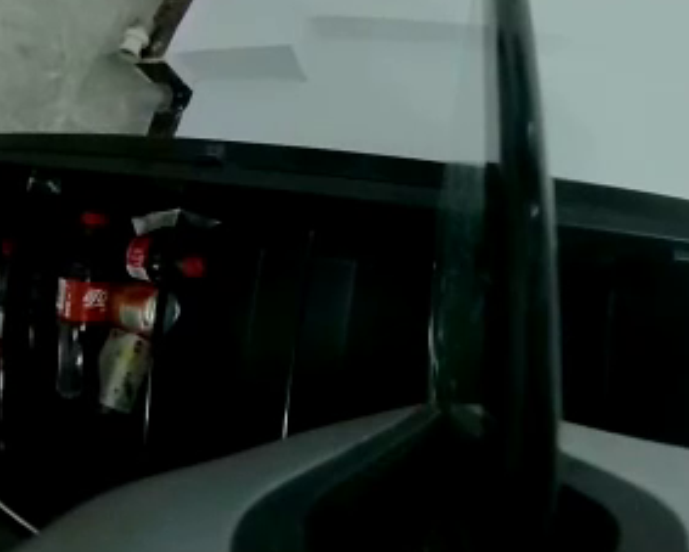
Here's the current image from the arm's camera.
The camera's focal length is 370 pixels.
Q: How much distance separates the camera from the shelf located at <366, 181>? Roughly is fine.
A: 10 in.
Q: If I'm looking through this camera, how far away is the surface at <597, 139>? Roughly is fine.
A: 21 in.
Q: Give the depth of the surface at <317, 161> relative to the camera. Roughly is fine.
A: 10 in.
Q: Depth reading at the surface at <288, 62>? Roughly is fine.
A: 28 in.
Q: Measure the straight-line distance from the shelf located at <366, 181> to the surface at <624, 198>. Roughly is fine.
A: 7 in.
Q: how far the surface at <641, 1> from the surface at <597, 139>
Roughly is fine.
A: 14 in.
